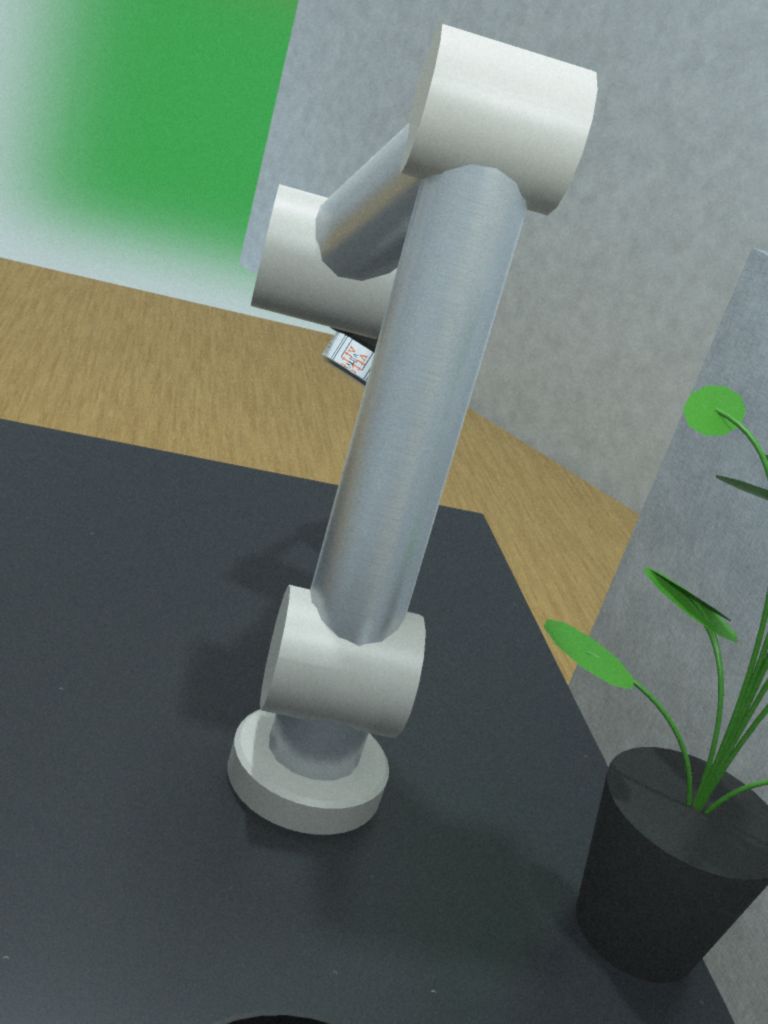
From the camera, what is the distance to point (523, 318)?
428.6cm

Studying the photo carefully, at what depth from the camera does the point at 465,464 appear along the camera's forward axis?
3923 mm

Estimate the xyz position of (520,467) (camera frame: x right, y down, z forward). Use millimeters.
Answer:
(510, -166, 4058)

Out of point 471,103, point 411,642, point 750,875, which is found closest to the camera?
point 471,103

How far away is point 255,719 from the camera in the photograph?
0.922 m

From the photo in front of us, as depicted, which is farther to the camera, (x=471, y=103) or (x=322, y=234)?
(x=322, y=234)

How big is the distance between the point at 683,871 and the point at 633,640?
2.673 feet

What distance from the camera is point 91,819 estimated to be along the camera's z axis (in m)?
0.815

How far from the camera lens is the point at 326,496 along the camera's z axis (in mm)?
1460

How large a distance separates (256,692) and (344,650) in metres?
0.223

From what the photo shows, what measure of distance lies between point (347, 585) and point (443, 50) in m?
0.378

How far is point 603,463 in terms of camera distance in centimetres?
406.0

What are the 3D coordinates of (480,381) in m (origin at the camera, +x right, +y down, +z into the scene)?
(0.398, -0.538, 4.479)

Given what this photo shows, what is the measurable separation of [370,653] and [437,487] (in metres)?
0.137

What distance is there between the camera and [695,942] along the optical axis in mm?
799

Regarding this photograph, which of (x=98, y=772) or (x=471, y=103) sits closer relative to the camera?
(x=471, y=103)

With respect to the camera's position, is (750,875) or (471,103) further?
(750,875)

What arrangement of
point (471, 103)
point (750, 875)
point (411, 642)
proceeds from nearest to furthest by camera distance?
point (471, 103) → point (750, 875) → point (411, 642)

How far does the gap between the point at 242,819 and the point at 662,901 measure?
32.4cm

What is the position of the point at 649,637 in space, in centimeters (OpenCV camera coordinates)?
(37.1, 17.5, 151.7)

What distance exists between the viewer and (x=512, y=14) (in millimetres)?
4206

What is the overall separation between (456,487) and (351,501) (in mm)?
2905

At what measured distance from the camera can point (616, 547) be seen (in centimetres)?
361.7
